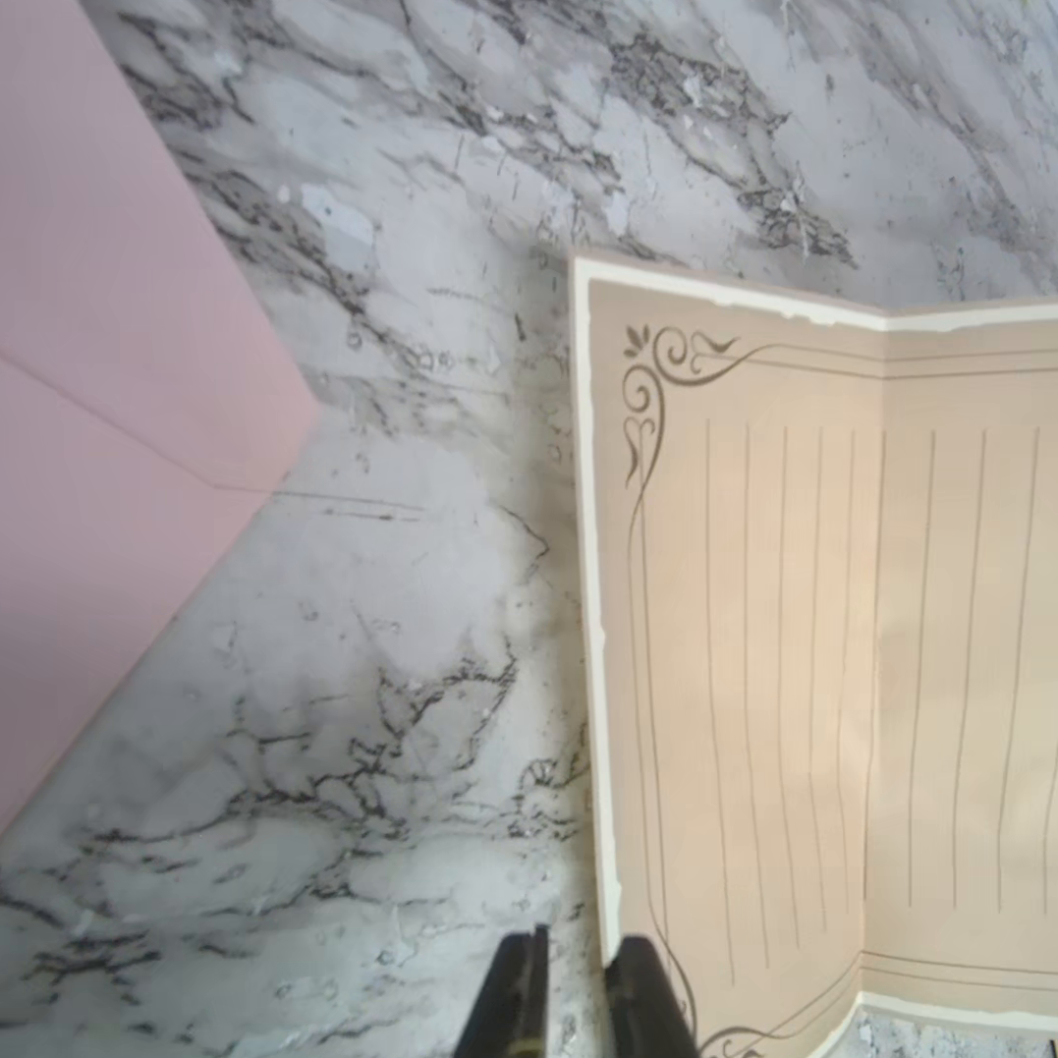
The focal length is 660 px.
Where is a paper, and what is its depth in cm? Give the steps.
Position in the image: (923, 524)
Opposite edges: (946, 1020), (966, 306)
Span in pixels = √((966 − 946)² + (1020 − 306)²) = 714 px
Actual span ≈ 17.4 cm
Depth = focal length × actual span ÷ span in pixels = 660 × 17.4 ÷ 714 = 16.1 cm
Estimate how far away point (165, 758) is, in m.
0.105
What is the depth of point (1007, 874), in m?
0.170
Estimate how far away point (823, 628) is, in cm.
16.4
